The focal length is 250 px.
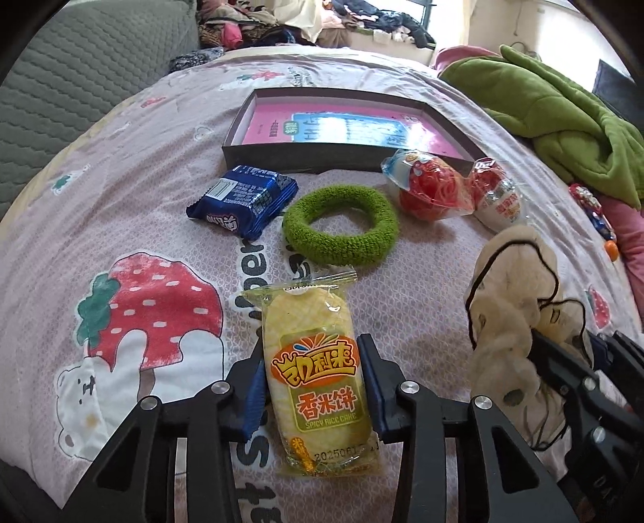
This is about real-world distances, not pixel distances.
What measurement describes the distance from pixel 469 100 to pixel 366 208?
64.9cm

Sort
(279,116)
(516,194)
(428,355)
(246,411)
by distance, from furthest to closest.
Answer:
(279,116), (516,194), (428,355), (246,411)

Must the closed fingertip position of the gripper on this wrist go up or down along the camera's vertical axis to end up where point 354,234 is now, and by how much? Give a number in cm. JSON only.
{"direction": "up", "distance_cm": 6.3}

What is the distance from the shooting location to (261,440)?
0.10 metres

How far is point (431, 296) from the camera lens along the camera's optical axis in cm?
13.9

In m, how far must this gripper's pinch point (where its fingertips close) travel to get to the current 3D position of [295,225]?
0.07

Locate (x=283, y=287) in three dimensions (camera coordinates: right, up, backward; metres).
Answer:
(-0.015, -0.005, -0.108)

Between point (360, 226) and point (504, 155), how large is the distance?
1.274 feet

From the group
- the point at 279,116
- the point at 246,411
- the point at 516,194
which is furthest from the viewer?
the point at 279,116

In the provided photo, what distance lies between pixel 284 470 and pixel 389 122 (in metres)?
0.40

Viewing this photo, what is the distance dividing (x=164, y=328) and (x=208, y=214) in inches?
3.54

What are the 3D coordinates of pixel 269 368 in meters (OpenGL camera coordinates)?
(-0.019, -0.037, -0.093)

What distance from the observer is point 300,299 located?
0.10 metres

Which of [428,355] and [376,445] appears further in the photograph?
[428,355]

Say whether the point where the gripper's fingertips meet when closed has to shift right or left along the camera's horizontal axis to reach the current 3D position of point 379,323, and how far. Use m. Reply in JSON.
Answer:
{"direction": "right", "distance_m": 0.034}

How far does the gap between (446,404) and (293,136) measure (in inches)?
11.39

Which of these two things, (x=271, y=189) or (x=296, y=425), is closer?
(x=296, y=425)

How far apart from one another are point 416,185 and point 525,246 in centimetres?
9.0

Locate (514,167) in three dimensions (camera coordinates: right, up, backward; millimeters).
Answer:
(322, 178, -282)

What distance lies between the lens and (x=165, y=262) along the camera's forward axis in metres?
0.15

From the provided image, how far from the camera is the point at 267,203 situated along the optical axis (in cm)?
16.8

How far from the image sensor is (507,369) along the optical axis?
0.07 m

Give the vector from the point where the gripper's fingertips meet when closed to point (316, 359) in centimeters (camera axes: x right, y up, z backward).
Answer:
(0.0, 0.2, 3.7)

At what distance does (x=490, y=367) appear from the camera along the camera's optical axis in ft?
0.25

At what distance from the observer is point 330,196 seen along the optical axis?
0.563ft

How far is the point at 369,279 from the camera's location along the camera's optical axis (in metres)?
0.14

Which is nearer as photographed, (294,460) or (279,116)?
(294,460)
